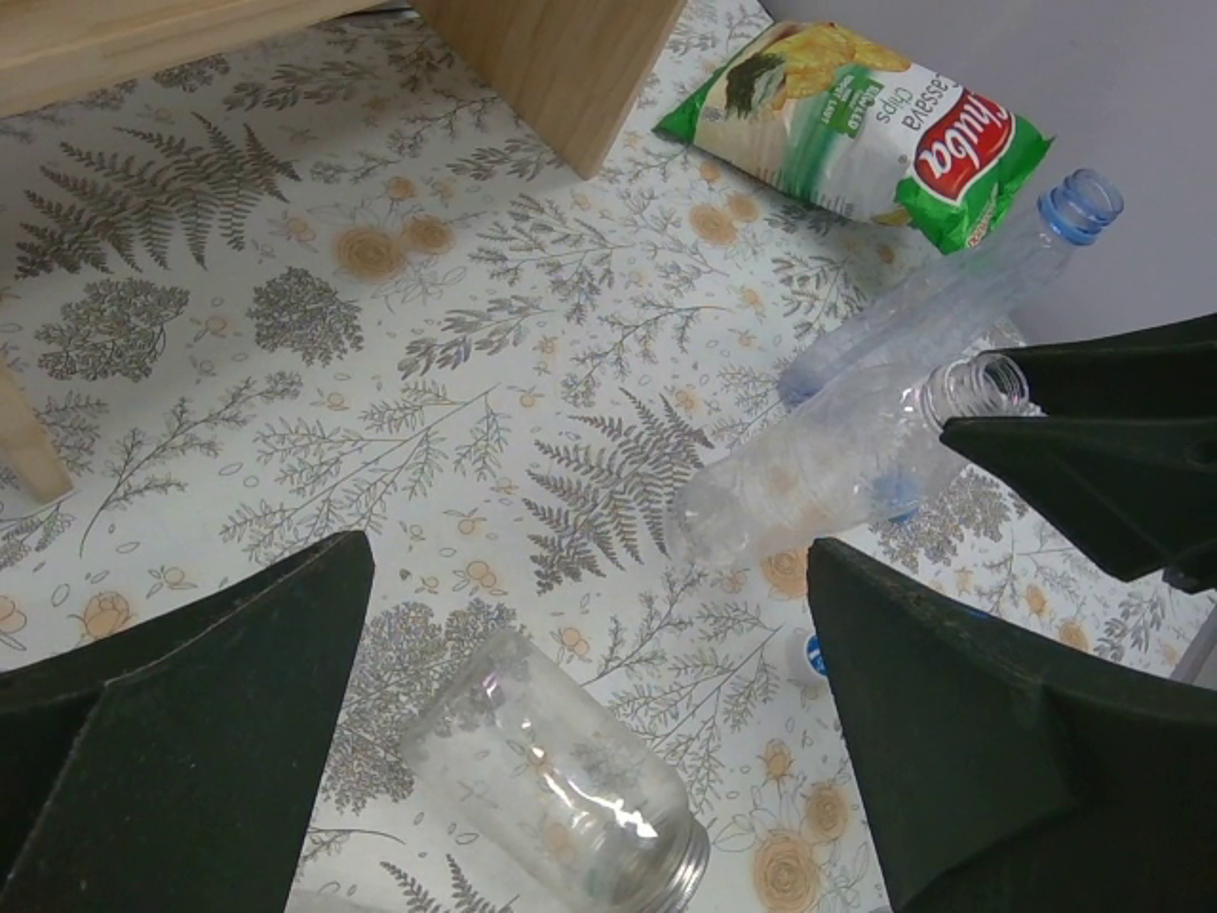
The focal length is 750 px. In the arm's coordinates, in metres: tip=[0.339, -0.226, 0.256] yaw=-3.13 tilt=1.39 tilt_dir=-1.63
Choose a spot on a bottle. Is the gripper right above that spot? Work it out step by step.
Bottle: pixel (927, 318)
Spot straight below the gripper: (392, 730)
Error right in the image ~ 0.251 m
Error up in the image ~ 0.222 m
Image right, in the arm's axes = (cos(yaw), sin(yaw)) = (cos(-3.13), sin(-3.13)) = (-1.000, -0.012)
Image up, in the arm's axes = (-sin(yaw), cos(yaw)) = (0.012, -1.000)
Move = error right * image right + error up * image up = 0.251 * (-1.000, -0.012) + 0.222 * (0.012, -1.000) = (-0.248, -0.225) m
New position = tip + move = (0.339, -0.226) + (-0.248, -0.225) = (0.091, -0.451) m
Distance to move = sqrt((-0.248)**2 + (-0.225)**2) = 0.335 m
Lined up (within 0.02 m)? 0.335 >= 0.02, so no
